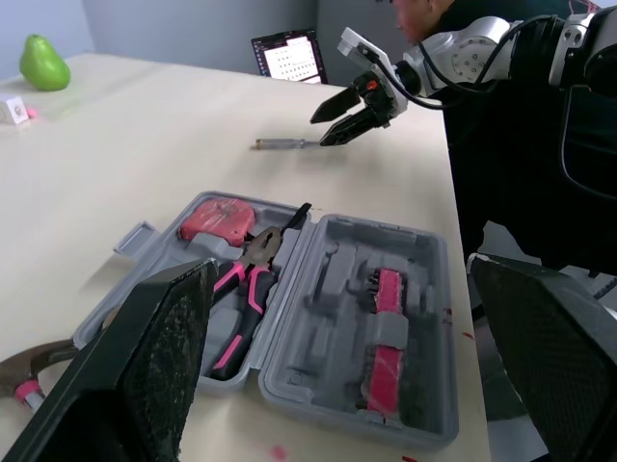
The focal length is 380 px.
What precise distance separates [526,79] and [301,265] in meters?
0.31

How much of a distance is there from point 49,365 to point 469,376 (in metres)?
0.28

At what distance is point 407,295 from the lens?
0.29m

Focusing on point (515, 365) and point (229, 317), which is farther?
point (229, 317)

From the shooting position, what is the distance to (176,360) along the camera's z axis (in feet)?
0.24

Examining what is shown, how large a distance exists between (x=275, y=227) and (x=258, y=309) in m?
0.10

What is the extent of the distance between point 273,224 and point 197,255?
78 mm

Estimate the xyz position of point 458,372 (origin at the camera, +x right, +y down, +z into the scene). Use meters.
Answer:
(0.099, 0.095, 0.255)

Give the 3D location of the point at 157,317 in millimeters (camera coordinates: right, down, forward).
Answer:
(-27, 15, 65)

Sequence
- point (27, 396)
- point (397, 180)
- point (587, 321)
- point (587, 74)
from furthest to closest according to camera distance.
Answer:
1. point (397, 180)
2. point (587, 74)
3. point (27, 396)
4. point (587, 321)

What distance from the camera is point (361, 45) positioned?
0.41 m

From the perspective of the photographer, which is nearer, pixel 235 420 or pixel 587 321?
pixel 587 321

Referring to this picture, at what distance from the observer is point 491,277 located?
0.09 m

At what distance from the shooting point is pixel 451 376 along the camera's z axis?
232 mm

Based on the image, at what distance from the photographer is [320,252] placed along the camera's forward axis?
1.064 feet

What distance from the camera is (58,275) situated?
0.31 meters

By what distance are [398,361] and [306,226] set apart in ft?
0.49

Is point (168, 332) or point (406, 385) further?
point (406, 385)

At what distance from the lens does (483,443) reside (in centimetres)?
21.8

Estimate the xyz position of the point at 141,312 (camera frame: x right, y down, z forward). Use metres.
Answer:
(-0.030, 0.014, 0.066)

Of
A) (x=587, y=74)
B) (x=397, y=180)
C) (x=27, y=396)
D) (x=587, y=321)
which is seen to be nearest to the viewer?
(x=587, y=321)

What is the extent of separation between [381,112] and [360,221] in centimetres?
17.6

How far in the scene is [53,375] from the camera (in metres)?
0.24
